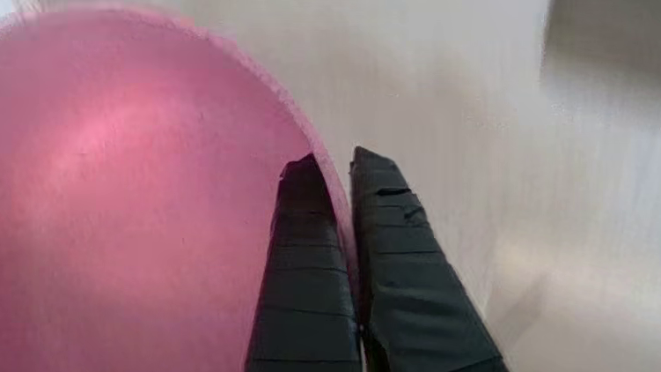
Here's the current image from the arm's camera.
How far does the camera sit from the small pink bowl near (65, 251)? A rough figure will do.
Answer: Depth: 162 mm.
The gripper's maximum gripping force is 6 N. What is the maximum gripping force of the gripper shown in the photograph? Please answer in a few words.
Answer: 6 N
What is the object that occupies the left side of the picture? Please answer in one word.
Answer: Bowl
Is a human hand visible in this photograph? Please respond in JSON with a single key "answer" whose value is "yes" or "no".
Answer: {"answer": "no"}
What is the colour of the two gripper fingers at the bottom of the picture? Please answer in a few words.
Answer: They are black.
What's the z-distance of the surface at (157, 284) from the camera? A rough figure will do.
Answer: I'd estimate 157 mm.
